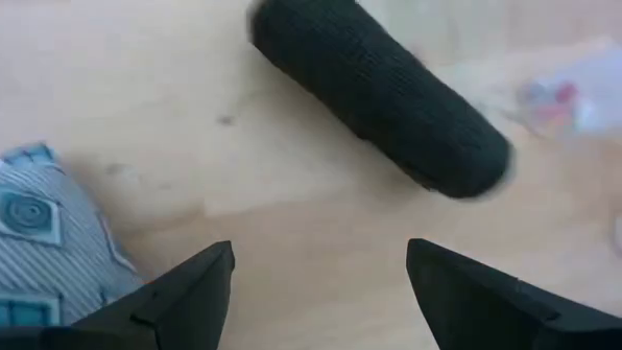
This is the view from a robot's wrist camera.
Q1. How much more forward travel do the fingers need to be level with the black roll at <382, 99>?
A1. 2.2 cm.

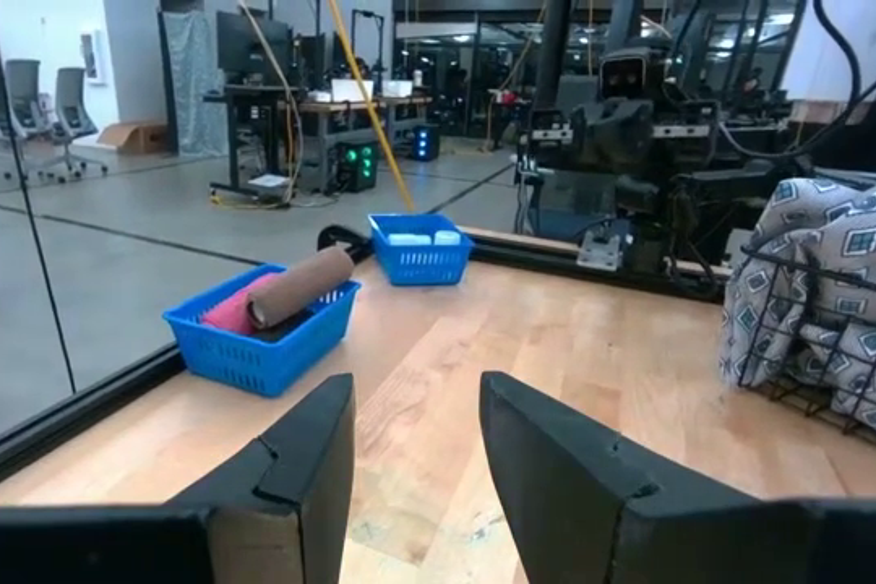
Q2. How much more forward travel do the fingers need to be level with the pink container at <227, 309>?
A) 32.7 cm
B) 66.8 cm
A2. A

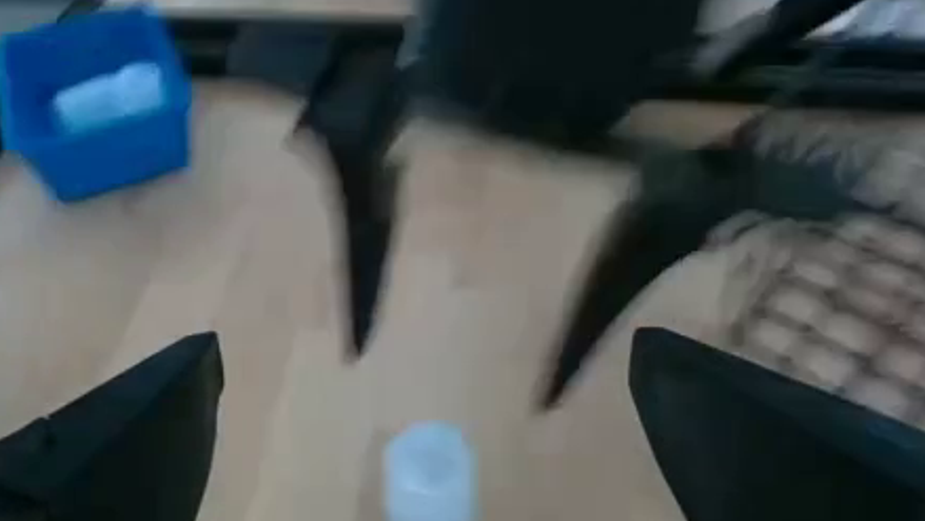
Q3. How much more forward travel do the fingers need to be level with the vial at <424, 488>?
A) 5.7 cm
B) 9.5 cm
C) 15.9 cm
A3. B

